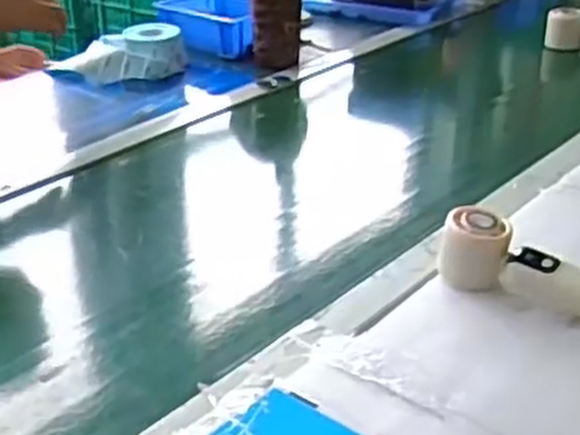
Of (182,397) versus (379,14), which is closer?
(182,397)

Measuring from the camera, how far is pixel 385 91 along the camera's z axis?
1.71 metres

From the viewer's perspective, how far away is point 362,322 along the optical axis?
0.72 meters

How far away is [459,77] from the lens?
1.85m

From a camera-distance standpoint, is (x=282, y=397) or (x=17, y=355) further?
(x=17, y=355)

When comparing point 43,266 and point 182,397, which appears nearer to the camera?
point 182,397

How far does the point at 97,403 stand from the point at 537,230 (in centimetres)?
45.9

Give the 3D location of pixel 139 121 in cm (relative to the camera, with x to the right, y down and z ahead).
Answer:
(-23.0, -14.6, 131.1)

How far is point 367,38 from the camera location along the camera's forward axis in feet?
5.34

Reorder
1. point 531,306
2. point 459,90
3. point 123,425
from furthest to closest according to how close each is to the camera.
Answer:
1. point 459,90
2. point 531,306
3. point 123,425

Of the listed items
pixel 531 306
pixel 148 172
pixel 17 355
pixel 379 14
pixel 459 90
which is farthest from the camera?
pixel 459 90

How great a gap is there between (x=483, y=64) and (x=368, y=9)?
14.27 inches

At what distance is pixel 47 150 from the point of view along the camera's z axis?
58.39 inches

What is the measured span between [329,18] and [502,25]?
0.44 metres

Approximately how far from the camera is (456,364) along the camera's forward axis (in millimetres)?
662

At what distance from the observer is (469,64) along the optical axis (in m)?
1.85

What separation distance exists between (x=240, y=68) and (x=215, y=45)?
7.4 cm

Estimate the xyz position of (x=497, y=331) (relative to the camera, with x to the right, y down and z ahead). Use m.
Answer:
(0.167, 0.092, 0.710)

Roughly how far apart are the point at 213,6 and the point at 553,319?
3.414ft

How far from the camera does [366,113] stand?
5.799 feet

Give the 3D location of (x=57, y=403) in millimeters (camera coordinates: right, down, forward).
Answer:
(-180, 144, 657)

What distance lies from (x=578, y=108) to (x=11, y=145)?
3.248 ft

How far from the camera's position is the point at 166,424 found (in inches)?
24.19
